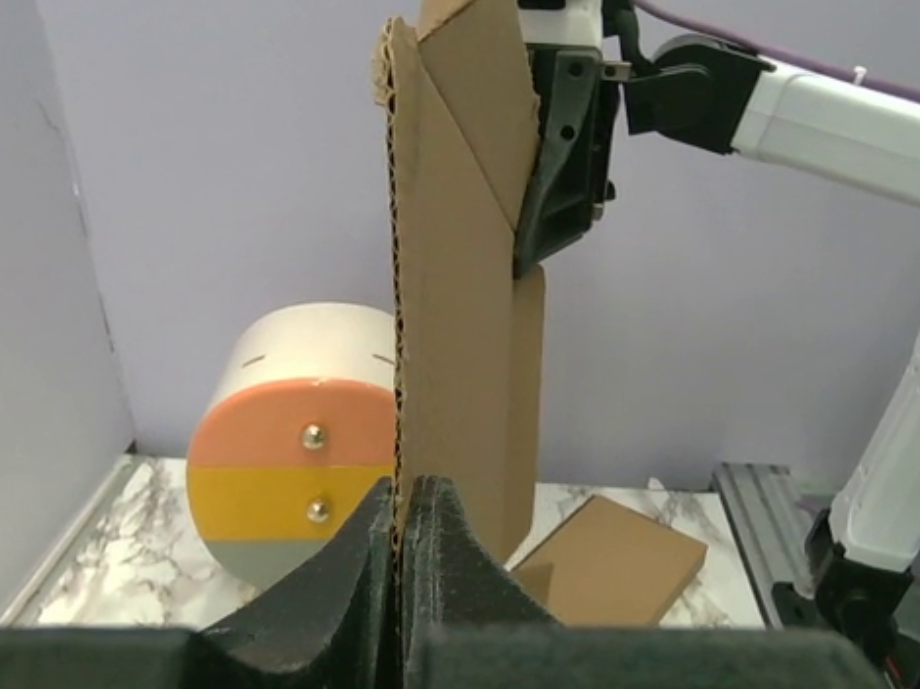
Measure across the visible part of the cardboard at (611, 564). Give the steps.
True span ≈ 14.1 cm
Endpoints: (566, 522), (665, 614)
Span in pixels = sqrt((665 - 566)^2 + (614 - 522)^2) = 135 px
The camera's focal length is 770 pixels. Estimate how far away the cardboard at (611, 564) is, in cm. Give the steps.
Depth = focal length * true span / span in pixels = 770 * 14.1 / 135 = 80.4 cm
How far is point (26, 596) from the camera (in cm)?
75.4
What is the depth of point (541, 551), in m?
0.778
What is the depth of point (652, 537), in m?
0.800
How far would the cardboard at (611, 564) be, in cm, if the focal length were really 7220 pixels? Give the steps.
Depth = focal length * true span / span in pixels = 7220 * 14.1 / 135 = 754.1 cm
